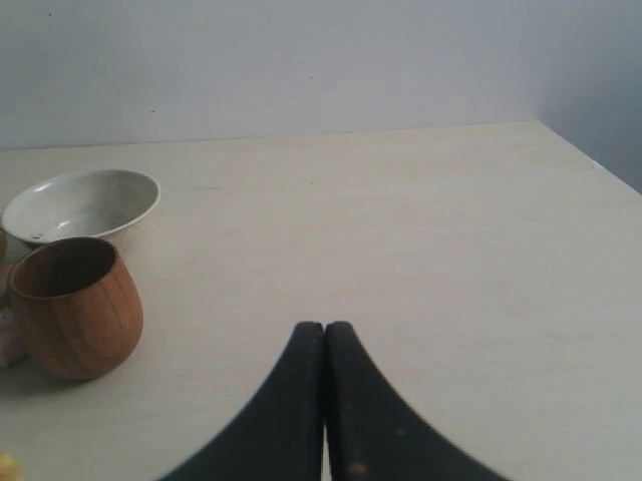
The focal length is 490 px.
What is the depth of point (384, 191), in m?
0.555
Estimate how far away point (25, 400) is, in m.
0.322
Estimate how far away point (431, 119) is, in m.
0.699
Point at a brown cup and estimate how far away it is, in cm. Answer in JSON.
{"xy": [76, 308], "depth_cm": 29.5}
